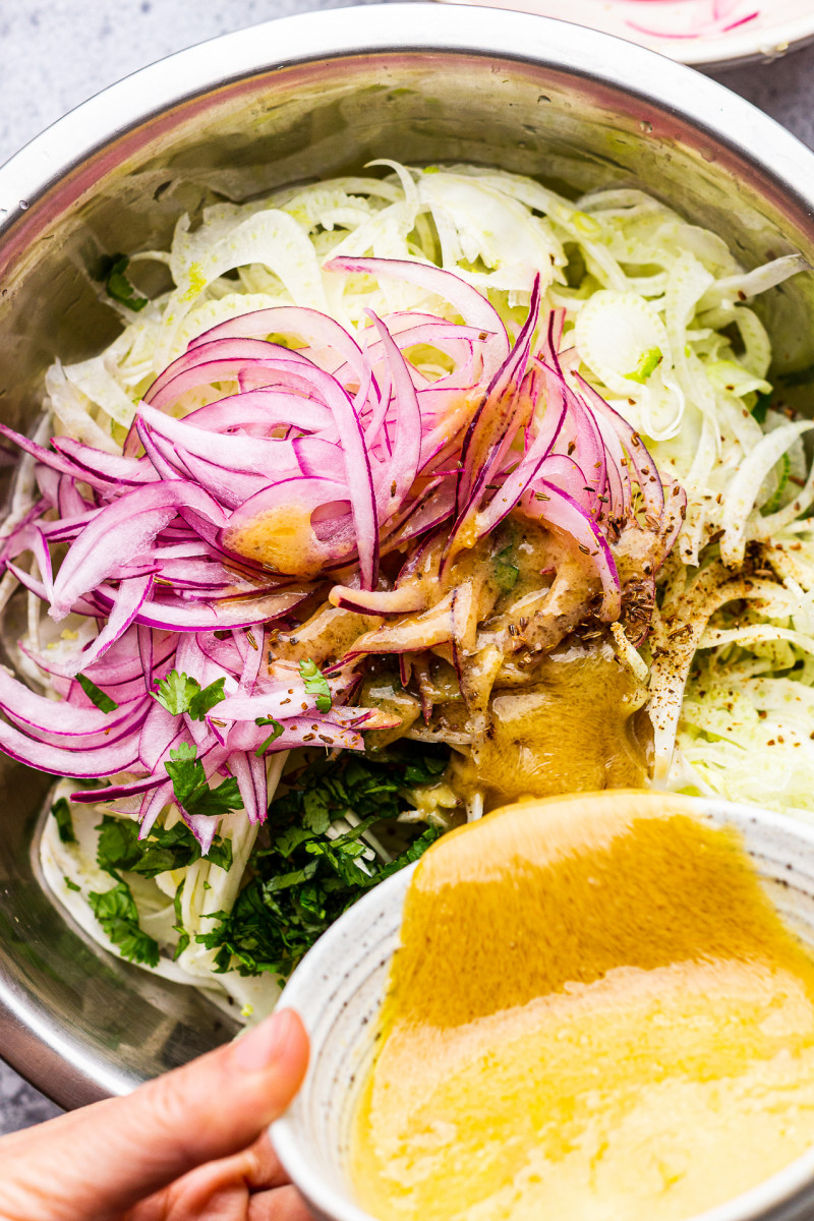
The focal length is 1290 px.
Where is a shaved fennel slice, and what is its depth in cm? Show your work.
Location: (622, 341)
Endpoints: (598, 292), (644, 392)
Size in the image = sqrt((644 - 598)**2 + (392 - 292)**2) = 110 px
True size ~ 3.1 cm
Depth = focal length * true size / size in the image = 1290 * 3.1 / 110 = 36.4 cm
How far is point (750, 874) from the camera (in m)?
0.32
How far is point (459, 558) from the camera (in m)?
0.34
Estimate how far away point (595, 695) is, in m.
0.34
